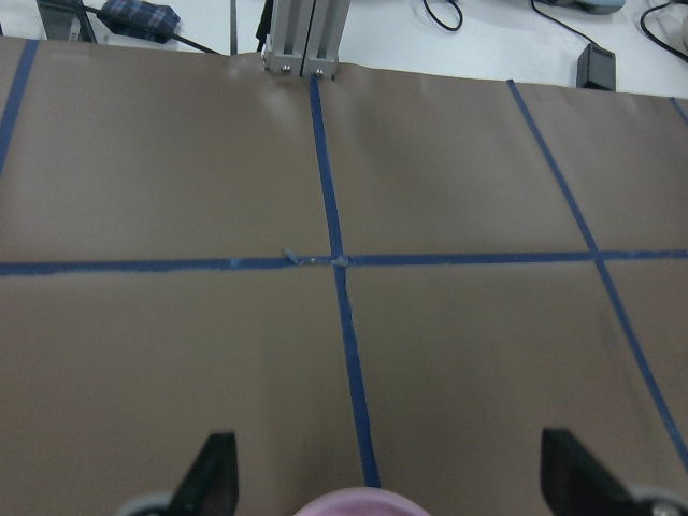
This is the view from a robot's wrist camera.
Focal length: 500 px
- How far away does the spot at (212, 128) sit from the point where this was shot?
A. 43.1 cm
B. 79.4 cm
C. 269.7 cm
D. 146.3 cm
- A.
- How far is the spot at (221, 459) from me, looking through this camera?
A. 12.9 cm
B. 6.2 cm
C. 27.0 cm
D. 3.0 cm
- A.
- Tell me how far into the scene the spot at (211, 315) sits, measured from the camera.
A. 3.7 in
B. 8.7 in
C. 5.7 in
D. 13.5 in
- D.
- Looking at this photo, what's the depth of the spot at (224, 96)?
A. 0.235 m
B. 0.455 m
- B.
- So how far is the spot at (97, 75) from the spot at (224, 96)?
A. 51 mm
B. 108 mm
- B.
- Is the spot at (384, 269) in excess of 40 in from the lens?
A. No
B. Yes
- A.
